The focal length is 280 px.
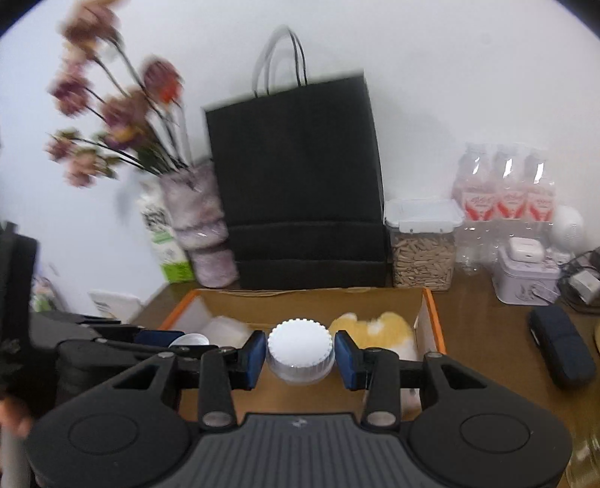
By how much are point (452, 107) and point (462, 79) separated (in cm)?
5.5

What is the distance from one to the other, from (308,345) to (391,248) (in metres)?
0.305

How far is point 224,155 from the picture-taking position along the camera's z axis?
38.8 cm

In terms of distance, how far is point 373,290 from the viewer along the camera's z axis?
1.089 ft

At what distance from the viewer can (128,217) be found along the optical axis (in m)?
0.683

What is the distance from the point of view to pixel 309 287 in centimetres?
46.2

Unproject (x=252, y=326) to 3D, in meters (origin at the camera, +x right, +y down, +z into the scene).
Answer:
(-0.073, 0.083, 0.409)

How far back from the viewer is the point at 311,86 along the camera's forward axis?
298 mm

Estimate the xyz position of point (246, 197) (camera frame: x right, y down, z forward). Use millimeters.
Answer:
(-84, -114, 415)

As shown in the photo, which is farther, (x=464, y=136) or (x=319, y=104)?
(x=464, y=136)

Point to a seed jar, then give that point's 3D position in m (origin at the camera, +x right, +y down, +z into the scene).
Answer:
(422, 244), at (0.174, -0.038, 0.371)

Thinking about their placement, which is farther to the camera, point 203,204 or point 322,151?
point 203,204

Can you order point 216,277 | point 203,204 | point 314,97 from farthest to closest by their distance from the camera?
1. point 216,277
2. point 203,204
3. point 314,97

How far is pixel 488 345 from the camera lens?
0.960 ft

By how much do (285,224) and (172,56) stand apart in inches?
17.02

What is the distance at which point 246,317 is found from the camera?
1.343 ft

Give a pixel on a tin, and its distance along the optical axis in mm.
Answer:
(525,274), 309 mm

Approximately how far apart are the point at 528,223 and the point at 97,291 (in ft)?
4.661

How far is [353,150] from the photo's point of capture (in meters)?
0.324
